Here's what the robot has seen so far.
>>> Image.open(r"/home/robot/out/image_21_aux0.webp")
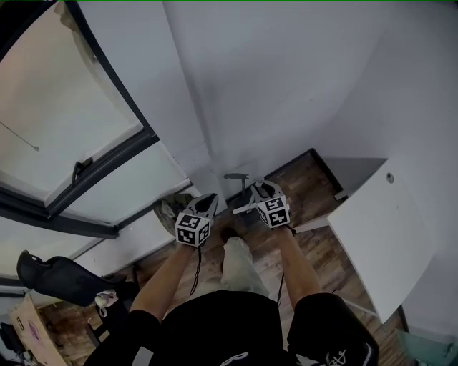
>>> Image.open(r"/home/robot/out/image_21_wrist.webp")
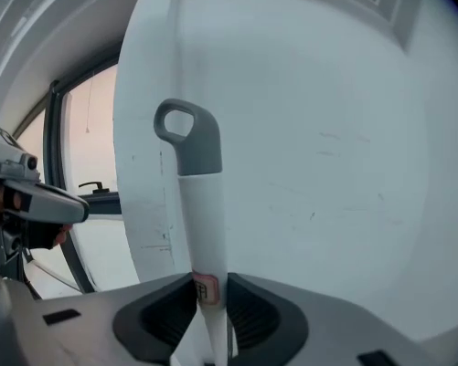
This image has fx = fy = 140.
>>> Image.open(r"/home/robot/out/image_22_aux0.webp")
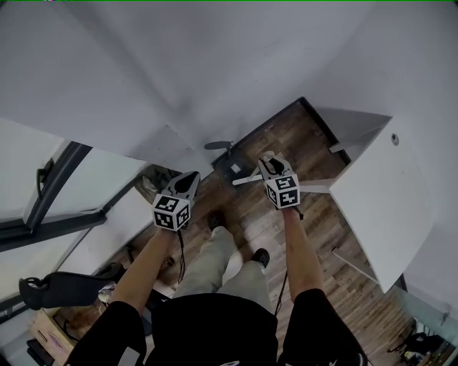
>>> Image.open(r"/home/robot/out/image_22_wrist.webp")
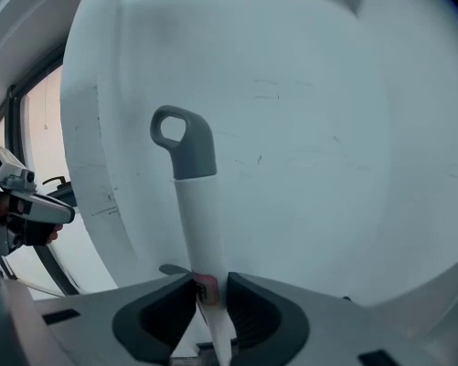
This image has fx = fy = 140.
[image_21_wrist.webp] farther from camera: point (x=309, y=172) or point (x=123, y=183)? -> Point (x=309, y=172)
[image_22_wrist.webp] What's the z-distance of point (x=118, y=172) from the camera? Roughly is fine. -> ~23 cm
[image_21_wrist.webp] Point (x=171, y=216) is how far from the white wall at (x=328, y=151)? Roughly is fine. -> ~36 cm
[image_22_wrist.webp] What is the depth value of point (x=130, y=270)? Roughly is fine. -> ~24 cm
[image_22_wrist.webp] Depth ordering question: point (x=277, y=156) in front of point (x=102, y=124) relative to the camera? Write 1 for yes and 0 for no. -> 0
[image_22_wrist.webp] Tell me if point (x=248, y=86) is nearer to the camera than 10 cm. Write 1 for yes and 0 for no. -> 0
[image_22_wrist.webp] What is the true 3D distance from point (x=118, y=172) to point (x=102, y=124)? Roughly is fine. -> ~10 cm
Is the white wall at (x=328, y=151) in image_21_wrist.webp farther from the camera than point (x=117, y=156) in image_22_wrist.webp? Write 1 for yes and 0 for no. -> 1
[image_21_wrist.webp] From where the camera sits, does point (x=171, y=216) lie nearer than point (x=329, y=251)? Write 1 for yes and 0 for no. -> 1
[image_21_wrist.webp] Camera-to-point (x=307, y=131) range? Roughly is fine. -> ~27 cm
